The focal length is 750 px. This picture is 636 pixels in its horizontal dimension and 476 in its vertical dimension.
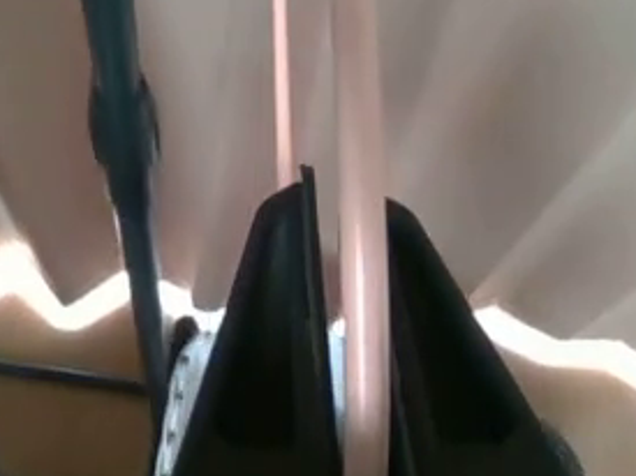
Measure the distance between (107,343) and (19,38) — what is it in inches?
24.43

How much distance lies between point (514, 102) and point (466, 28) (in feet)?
0.40

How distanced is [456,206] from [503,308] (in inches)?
13.06

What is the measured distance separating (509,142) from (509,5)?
0.643ft

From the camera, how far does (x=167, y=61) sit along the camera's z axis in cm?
61.1

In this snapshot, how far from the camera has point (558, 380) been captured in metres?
1.22

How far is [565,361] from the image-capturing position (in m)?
1.22

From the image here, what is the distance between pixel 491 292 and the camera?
3.634ft

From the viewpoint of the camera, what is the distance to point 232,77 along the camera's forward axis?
630mm

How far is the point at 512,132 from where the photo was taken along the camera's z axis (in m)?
0.75

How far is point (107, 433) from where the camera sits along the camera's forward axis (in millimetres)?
1034

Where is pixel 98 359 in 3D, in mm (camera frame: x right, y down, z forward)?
(-322, 178, 1084)

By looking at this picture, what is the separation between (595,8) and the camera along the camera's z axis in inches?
23.50

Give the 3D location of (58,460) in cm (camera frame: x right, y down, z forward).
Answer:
(-35.4, 30.5, 100.5)

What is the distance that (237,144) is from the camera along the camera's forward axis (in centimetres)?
71.6

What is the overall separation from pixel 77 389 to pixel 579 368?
0.78 metres

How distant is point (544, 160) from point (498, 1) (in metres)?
0.25

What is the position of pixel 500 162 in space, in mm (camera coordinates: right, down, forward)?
(190, -79, 801)
